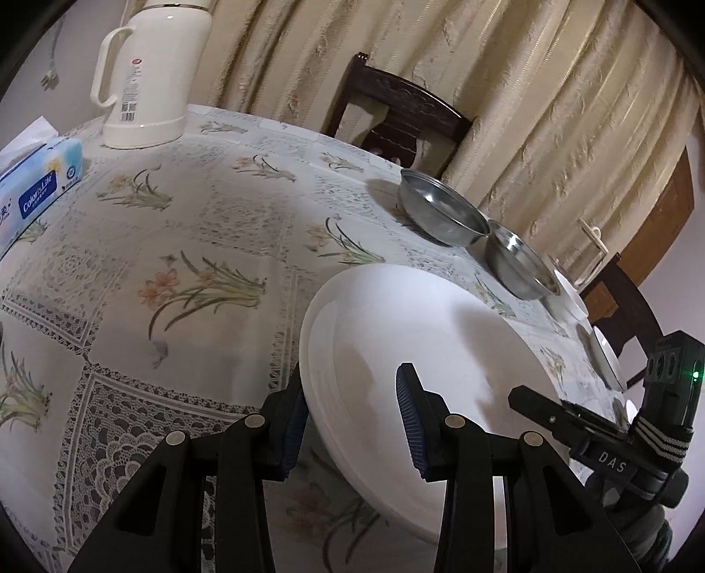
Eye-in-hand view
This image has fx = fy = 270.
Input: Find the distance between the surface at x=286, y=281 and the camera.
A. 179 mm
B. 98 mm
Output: A. 179 mm
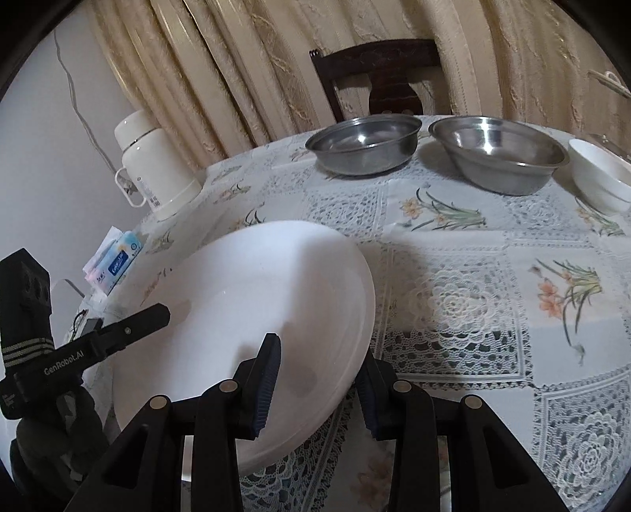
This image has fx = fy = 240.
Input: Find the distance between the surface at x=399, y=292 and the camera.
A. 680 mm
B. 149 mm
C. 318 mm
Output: B. 149 mm
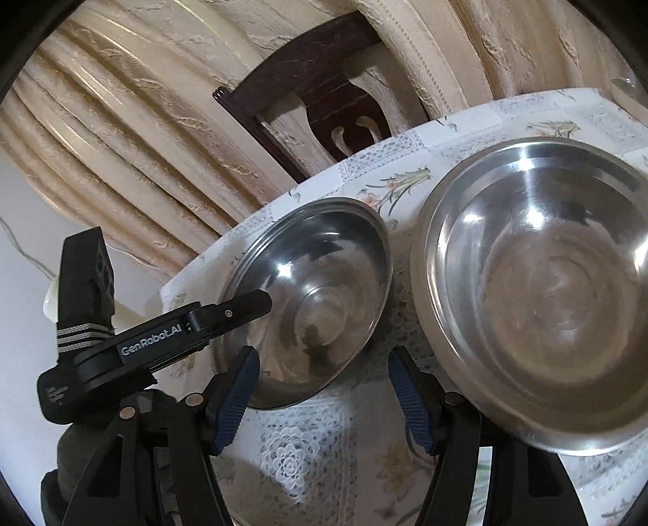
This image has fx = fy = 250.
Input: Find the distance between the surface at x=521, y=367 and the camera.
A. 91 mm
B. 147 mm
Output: A. 91 mm
